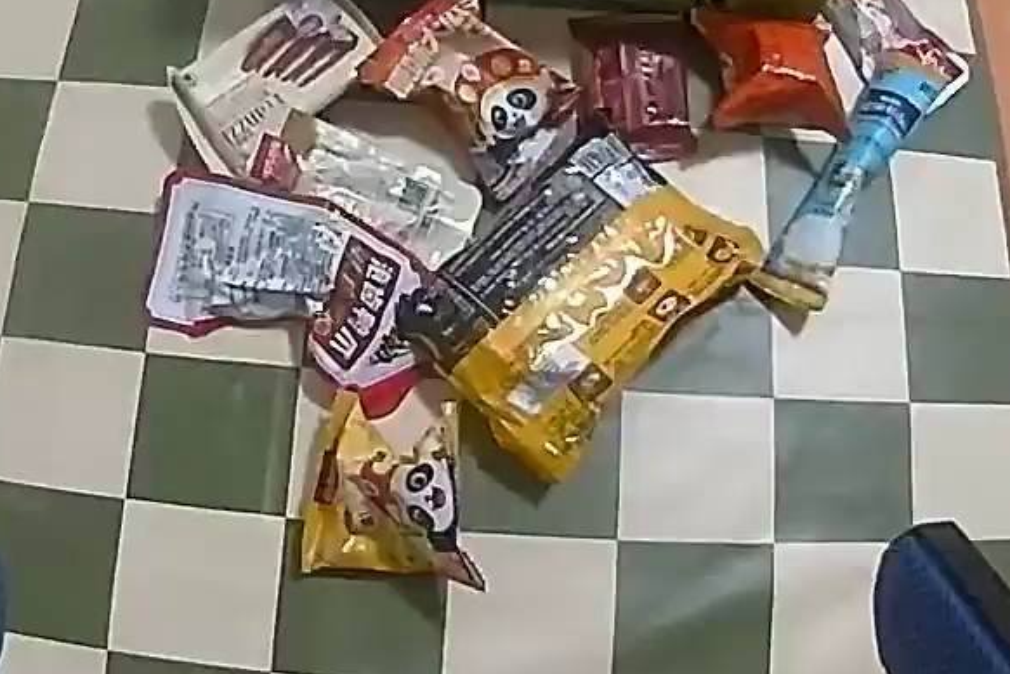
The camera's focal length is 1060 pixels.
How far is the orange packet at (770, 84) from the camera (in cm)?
58.8
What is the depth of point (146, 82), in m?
0.57
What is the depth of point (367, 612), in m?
0.48
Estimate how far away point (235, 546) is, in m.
0.48
